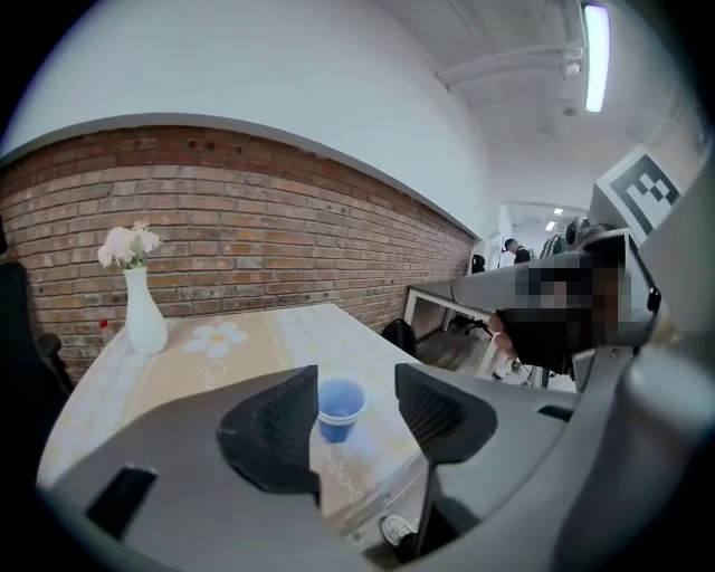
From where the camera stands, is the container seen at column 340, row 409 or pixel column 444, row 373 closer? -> pixel column 444, row 373
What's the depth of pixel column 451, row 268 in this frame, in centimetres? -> 198.0 cm
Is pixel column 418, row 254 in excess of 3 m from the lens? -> nope
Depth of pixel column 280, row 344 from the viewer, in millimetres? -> 411 mm
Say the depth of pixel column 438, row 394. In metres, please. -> 0.060 m
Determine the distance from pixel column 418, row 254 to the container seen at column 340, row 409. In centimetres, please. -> 137.3 cm
